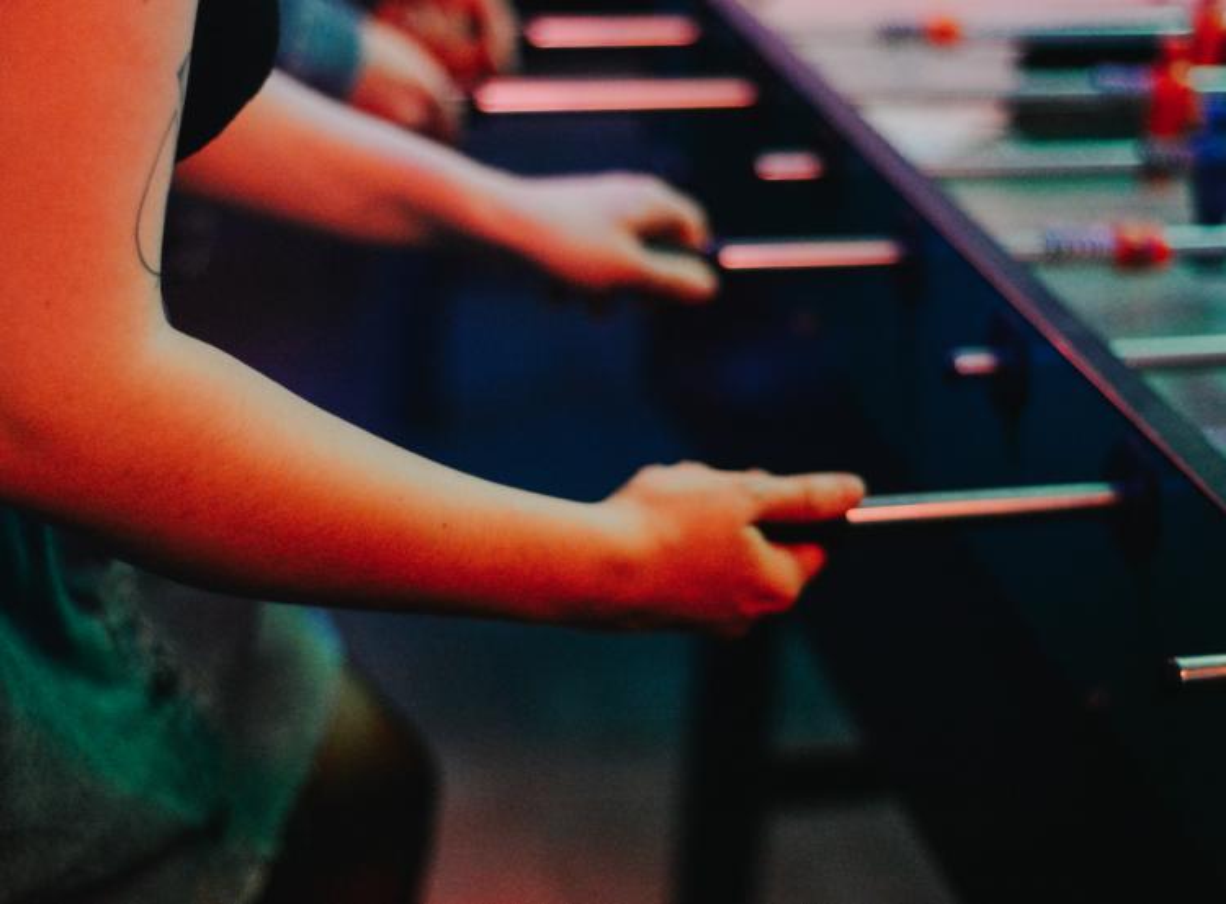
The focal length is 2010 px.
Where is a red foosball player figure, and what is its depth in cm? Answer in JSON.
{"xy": [1172, 95], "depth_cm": 204.9}
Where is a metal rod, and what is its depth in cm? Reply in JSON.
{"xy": [955, 509], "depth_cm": 138.2}
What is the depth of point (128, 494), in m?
1.230
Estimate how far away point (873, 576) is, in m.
1.768
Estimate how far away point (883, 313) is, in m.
1.691
